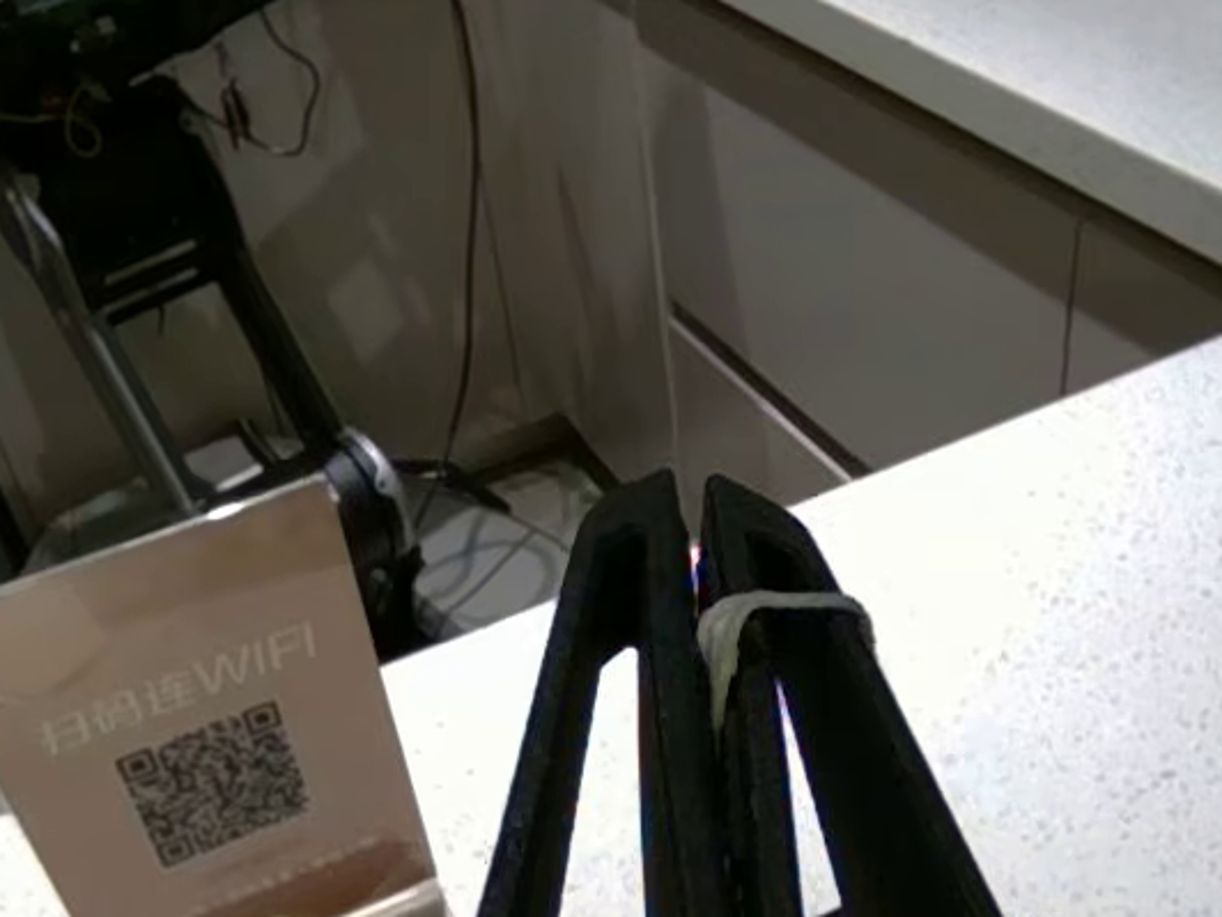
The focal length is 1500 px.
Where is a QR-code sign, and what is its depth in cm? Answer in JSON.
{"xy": [219, 780], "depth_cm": 40.5}
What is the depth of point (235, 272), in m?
1.325
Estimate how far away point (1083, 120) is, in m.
0.812
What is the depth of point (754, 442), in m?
1.435
